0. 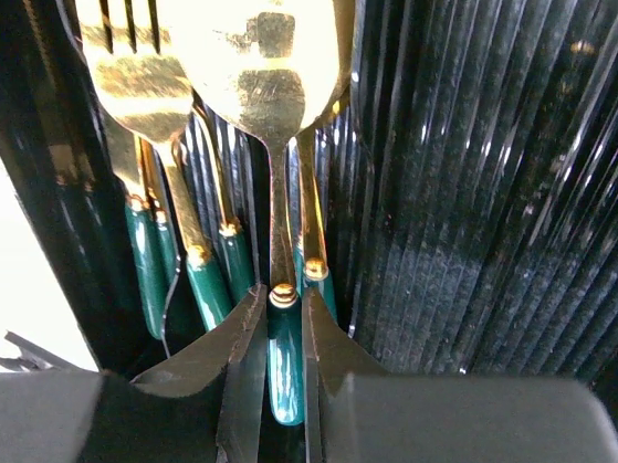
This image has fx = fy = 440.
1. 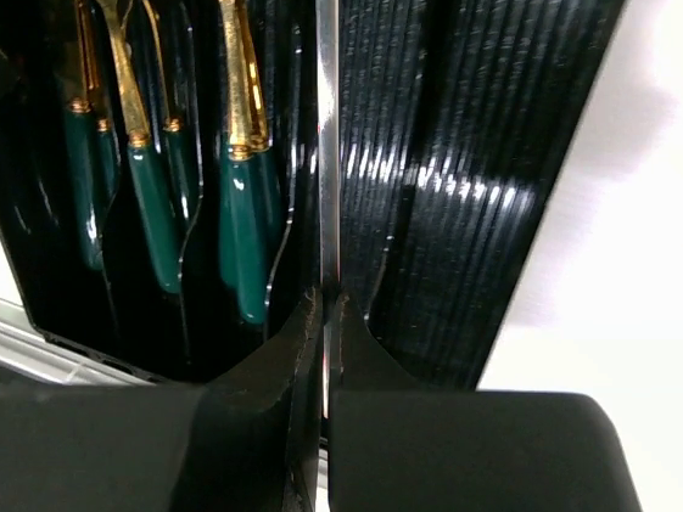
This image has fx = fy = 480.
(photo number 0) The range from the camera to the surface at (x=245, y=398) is 0.089 metres.
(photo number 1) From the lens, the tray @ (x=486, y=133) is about 0.162 metres away.
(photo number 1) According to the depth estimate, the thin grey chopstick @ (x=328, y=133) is 0.115 metres from the camera.
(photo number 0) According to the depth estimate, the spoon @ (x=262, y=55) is 0.103 metres from the camera.
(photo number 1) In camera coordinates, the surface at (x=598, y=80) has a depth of 0.147 metres.
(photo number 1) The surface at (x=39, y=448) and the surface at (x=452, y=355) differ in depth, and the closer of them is the surface at (x=39, y=448).
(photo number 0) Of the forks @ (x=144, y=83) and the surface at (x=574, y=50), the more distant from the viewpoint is the forks @ (x=144, y=83).
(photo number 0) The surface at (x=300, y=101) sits 0.109 metres from the camera.
